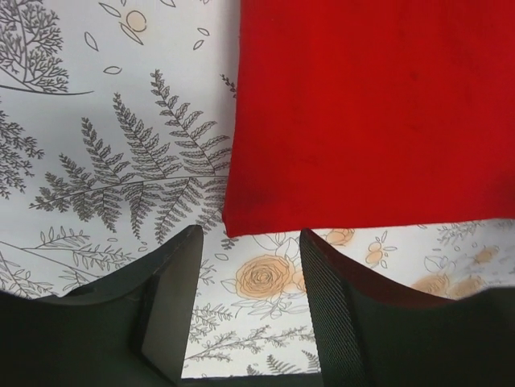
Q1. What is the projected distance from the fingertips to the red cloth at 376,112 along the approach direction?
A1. 5.1 cm.

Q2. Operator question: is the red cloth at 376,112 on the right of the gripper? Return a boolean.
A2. True

